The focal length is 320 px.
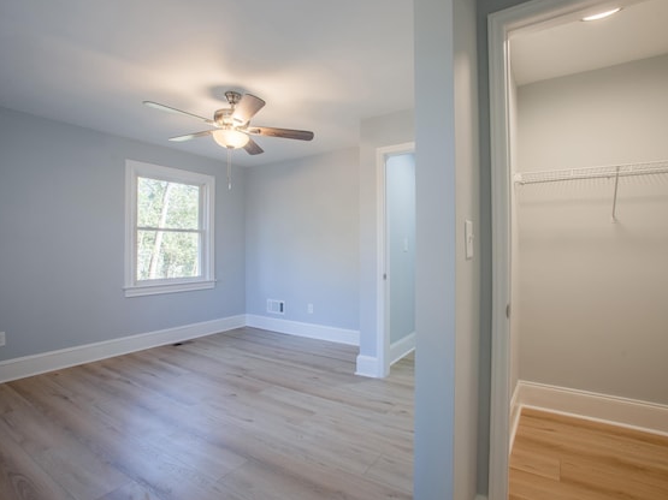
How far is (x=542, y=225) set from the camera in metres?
2.37

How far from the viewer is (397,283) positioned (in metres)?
3.62

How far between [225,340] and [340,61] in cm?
352

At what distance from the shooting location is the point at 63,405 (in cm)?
246

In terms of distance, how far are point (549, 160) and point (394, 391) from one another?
2197 mm

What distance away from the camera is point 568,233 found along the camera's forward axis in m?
2.29

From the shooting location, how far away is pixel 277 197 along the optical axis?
4680mm

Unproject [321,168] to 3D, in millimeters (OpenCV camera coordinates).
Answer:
(-157, -1069, 4249)

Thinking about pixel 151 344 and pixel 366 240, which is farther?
pixel 151 344

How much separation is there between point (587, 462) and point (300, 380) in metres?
2.07

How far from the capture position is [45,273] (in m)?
3.18

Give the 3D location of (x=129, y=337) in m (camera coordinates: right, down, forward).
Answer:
(-2.34, 1.00, 3.75)

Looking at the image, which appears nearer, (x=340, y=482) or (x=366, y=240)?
(x=340, y=482)

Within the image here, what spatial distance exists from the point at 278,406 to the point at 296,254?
235cm

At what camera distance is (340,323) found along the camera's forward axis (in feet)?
13.5

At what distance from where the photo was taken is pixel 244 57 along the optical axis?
2.11 m

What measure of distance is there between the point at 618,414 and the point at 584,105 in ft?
7.01

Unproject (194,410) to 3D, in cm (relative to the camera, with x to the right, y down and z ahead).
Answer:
(-102, 118, 240)

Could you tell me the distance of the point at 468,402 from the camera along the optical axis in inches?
47.4

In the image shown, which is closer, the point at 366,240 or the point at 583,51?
the point at 583,51

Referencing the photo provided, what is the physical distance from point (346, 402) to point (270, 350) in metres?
1.54

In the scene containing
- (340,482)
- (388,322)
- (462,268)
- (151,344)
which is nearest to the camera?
(462,268)

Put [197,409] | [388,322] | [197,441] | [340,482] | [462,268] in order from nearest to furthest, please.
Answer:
[462,268], [340,482], [197,441], [197,409], [388,322]
